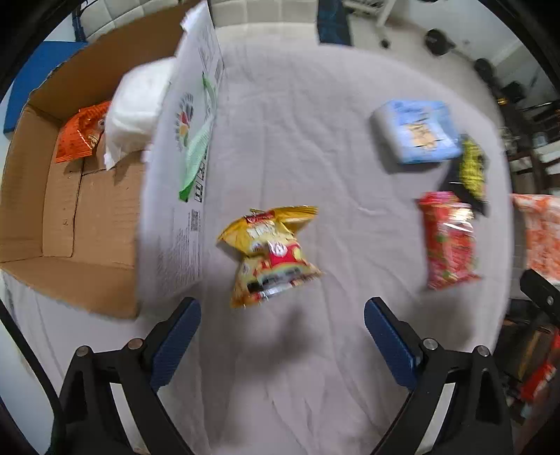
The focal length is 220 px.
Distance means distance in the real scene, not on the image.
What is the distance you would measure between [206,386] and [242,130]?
27.2cm

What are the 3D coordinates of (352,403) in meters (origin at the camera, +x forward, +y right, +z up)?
(0.188, 0.085, -0.199)

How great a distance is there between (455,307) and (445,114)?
234mm

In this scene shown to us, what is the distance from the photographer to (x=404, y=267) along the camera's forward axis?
193mm

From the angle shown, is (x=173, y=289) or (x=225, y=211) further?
(x=225, y=211)

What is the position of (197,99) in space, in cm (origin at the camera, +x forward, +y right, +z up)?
(11.9, -5.8, 9.6)

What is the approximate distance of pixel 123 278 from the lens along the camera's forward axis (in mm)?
180

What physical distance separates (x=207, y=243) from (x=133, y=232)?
0.085m

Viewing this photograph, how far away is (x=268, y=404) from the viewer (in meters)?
0.185

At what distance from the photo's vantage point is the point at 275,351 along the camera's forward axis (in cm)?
18.7

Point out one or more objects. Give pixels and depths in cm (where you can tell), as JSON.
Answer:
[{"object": "cardboard box", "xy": [70, 210]}, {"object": "yellow snack bag", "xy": [271, 253], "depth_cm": 15.2}, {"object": "counter", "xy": [297, 140], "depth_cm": 19.0}]

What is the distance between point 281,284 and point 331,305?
70mm

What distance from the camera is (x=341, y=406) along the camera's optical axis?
18.8 cm

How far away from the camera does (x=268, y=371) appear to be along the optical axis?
0.610ft

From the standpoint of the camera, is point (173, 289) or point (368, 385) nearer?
point (173, 289)

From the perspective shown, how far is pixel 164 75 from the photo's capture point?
0.126 meters

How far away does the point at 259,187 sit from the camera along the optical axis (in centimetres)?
18.9
